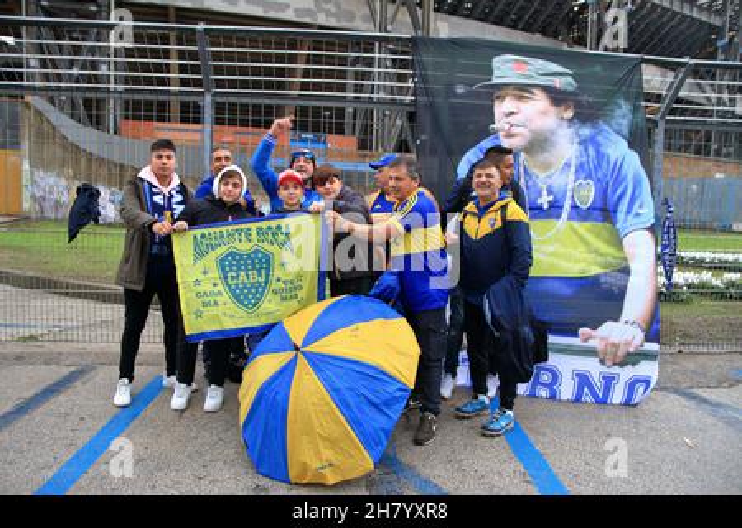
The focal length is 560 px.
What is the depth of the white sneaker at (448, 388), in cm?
469.5
